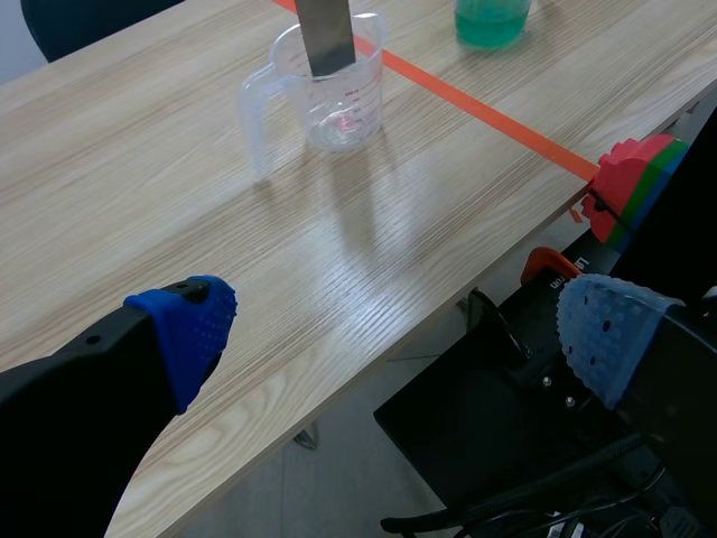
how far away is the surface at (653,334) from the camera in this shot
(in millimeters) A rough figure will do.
82
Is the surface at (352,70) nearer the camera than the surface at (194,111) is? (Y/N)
Y.
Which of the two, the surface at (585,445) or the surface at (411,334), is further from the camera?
surface at (585,445)
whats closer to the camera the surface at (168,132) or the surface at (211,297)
surface at (211,297)
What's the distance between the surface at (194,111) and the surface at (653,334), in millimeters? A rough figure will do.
491
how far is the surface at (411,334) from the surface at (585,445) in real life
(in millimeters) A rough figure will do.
270
